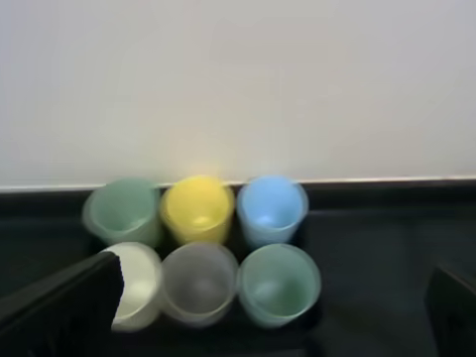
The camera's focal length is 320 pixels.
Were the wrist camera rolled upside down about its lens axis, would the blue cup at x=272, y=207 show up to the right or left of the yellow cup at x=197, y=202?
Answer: left
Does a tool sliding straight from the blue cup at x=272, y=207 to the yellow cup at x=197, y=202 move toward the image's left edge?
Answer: yes
